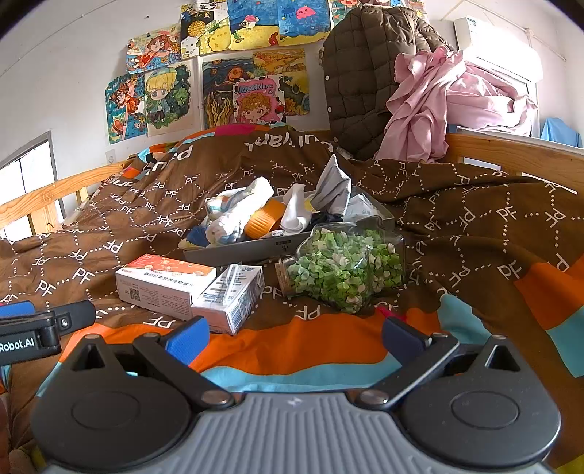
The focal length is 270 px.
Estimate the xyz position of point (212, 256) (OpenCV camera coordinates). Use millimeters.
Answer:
(-134, 6, 425)

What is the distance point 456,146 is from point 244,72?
1.07m

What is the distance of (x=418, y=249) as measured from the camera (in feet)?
1.29

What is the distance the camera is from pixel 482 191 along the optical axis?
0.34 meters

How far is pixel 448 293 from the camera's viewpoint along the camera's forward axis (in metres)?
0.25

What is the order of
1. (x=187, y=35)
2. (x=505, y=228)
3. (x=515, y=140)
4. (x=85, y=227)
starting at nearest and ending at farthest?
(x=505, y=228) < (x=515, y=140) < (x=85, y=227) < (x=187, y=35)

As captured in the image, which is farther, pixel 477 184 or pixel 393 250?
pixel 477 184

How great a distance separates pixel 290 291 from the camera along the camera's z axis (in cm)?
34.6

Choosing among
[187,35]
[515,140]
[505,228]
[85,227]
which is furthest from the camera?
[187,35]

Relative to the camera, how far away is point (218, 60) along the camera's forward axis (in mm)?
1060

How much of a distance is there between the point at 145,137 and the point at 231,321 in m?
1.32

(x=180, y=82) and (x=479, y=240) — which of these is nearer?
(x=479, y=240)

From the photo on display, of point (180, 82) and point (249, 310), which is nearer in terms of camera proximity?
point (249, 310)

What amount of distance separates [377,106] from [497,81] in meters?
0.42

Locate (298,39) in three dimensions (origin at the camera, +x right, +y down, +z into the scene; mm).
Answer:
(11, -1074, 1049)

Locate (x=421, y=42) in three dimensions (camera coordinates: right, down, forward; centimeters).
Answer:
(46.9, -78.9, 70.2)

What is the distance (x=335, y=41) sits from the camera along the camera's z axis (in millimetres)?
821

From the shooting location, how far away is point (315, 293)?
33.9 centimetres

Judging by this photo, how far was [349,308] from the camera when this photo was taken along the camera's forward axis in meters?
0.31

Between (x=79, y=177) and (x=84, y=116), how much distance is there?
0.78 metres

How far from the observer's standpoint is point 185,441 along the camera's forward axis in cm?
4.1

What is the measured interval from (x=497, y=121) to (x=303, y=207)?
574 millimetres

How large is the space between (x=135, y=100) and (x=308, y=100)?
3.012ft
